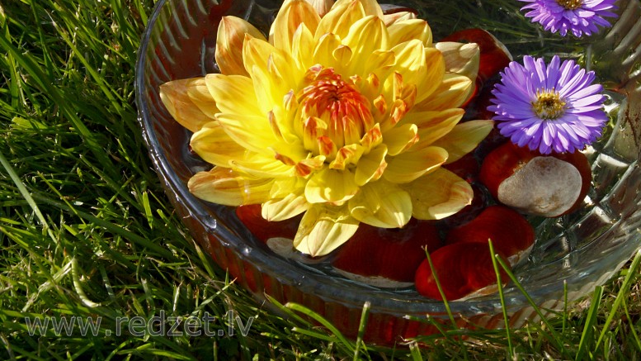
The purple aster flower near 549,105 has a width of 37 millimeters.
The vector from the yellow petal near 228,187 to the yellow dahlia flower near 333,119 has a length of 42 millimeters.
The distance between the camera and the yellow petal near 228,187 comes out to 415 millimeters.
